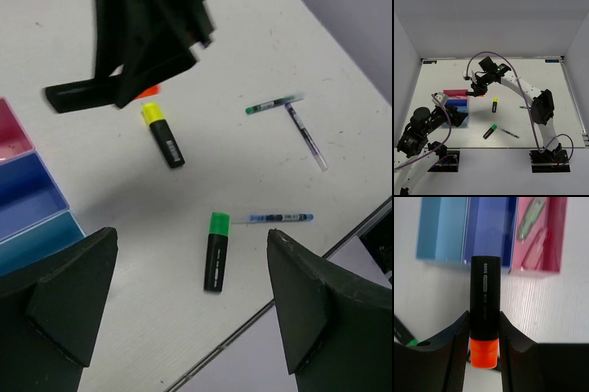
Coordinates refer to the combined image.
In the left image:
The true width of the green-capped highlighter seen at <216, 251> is 26 mm.
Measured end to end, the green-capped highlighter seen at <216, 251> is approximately 105 mm.
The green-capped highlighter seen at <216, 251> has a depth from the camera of 419 mm.
